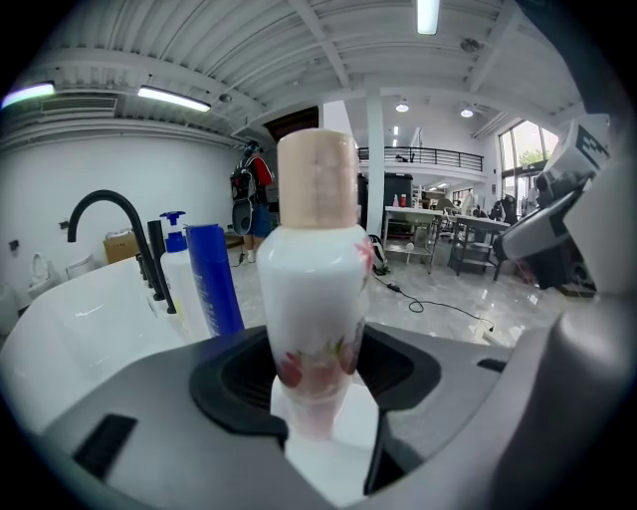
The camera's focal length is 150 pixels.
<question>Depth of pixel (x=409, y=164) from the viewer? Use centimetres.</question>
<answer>approx. 635.6 cm</answer>
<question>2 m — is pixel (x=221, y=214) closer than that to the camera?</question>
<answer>no</answer>
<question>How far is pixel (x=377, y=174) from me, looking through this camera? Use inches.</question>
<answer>approx. 75.8 in</answer>
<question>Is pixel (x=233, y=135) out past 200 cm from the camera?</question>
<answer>yes</answer>
